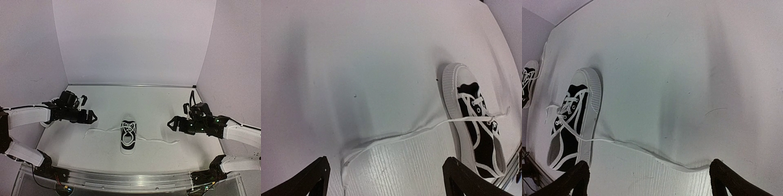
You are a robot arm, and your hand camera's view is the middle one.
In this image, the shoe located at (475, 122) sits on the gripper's right.
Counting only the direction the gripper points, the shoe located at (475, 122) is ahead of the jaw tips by 96 millimetres.
